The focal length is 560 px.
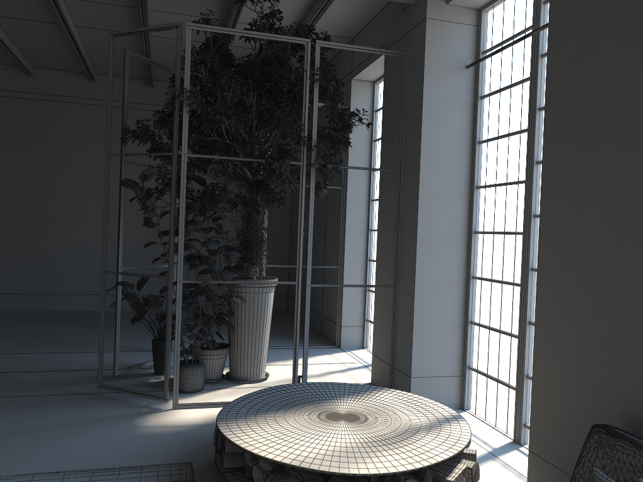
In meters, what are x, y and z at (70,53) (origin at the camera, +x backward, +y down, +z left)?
(-8.91, -3.01, 4.02)

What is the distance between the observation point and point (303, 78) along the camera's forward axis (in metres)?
5.49

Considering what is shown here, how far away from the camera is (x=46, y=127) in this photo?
9.90 metres

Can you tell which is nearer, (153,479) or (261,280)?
(153,479)

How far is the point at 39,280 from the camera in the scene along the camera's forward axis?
994 centimetres

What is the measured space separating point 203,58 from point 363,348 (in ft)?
14.6

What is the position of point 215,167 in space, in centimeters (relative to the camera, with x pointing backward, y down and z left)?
(-484, -64, 92)

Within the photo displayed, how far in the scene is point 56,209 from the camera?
9.98 m

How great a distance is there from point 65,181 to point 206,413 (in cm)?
681

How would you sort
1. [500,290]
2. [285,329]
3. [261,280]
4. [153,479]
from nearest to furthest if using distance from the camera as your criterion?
[153,479]
[500,290]
[261,280]
[285,329]

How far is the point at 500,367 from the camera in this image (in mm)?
4758

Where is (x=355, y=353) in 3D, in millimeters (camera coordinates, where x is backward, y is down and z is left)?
(-7554, 1520, -456)

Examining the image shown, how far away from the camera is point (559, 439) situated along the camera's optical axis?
321 centimetres

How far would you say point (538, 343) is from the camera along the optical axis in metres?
3.42

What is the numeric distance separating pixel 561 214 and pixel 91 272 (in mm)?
8925

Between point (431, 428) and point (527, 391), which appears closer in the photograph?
point (431, 428)

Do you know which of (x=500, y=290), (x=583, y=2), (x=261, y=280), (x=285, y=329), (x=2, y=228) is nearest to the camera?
(x=583, y=2)

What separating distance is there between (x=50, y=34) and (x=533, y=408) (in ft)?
26.4

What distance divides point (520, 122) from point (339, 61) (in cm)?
433

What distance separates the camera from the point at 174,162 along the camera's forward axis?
4.89m

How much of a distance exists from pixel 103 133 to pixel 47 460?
7571mm

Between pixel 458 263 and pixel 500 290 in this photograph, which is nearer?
pixel 500 290

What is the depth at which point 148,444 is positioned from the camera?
412 cm
